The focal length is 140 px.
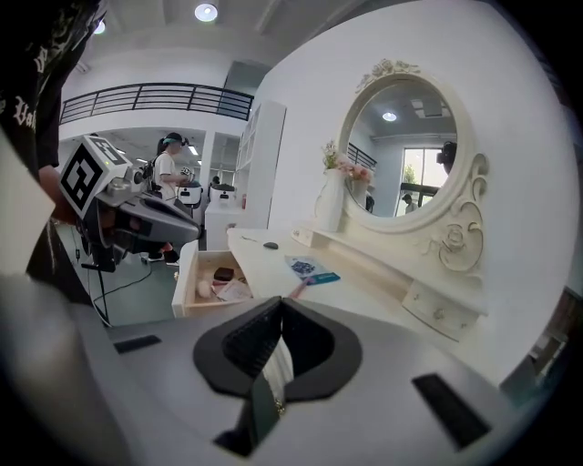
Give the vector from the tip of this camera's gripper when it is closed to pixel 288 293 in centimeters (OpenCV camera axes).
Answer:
(1.5, 7.5, 16.8)

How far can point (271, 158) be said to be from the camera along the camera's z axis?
1.206 meters

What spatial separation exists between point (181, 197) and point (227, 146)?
2.076 metres

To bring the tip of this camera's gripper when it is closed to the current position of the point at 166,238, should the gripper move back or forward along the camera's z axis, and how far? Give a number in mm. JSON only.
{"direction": "forward", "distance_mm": 37}

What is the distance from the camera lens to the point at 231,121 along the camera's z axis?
102.11 inches

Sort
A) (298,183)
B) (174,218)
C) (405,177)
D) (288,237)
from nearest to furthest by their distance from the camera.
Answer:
(174,218), (405,177), (288,237), (298,183)

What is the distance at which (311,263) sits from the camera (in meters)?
0.420

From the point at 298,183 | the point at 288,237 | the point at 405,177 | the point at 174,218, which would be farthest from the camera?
the point at 298,183

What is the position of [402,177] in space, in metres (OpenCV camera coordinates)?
(0.386, -0.183, 0.352)

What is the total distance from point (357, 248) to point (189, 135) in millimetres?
4072

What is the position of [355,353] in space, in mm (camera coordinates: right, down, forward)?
(29, 49, 41)

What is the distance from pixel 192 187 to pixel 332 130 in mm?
2489

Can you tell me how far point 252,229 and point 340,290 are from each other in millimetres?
542

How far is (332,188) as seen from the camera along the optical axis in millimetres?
491

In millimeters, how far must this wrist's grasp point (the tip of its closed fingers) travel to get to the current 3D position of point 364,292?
299

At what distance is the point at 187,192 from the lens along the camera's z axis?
2.111 m

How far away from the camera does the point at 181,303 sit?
8.73 inches

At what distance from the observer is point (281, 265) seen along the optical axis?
39.2cm

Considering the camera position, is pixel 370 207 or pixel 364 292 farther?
pixel 370 207

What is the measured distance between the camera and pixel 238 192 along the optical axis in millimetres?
1762

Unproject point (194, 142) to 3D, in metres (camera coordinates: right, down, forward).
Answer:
(-2.392, -2.405, 2.875)

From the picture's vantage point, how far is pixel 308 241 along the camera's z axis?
1.905ft

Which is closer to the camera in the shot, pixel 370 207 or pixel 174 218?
pixel 174 218

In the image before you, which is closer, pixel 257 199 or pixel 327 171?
pixel 327 171

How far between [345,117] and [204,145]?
328.1 cm

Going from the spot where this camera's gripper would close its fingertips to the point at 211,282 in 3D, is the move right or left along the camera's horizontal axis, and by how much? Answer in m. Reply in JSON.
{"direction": "left", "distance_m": 0.255}

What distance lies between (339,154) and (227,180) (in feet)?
12.281
